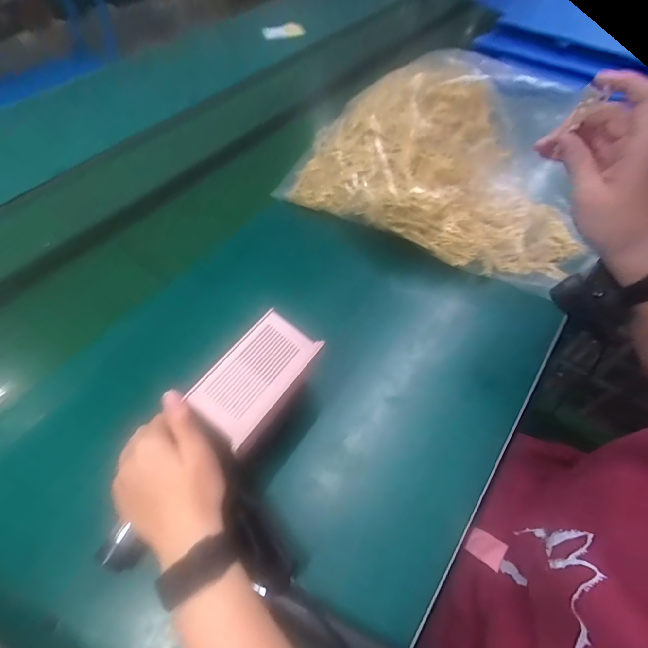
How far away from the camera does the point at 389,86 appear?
1.548ft

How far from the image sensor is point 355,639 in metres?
0.256

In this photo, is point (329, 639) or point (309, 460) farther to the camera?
point (309, 460)

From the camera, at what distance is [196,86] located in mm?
1711

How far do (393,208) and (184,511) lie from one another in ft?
1.287

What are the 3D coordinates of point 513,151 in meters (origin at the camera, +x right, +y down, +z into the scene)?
(0.279, -0.254, 0.514)

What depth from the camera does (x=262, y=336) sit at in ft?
0.955

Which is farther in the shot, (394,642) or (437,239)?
(437,239)

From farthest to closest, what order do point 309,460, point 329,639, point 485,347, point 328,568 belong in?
point 485,347
point 309,460
point 328,568
point 329,639

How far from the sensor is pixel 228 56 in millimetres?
1508

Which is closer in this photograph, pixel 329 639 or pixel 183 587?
pixel 183 587

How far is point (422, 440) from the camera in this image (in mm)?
366

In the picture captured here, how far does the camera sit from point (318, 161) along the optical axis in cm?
51.8

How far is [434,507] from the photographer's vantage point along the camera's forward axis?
1.125 ft

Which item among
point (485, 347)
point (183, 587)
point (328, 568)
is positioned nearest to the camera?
point (183, 587)

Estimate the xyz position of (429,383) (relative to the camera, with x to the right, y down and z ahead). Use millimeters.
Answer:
(116, 65, 384)

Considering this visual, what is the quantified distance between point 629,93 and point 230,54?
1.700 m

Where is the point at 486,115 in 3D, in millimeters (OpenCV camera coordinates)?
(237, -305, 512)

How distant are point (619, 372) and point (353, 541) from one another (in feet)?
1.661

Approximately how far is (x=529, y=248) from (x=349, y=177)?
26.1 cm

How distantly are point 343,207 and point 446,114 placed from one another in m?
0.201

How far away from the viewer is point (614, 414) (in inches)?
24.53

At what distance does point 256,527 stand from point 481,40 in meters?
1.174
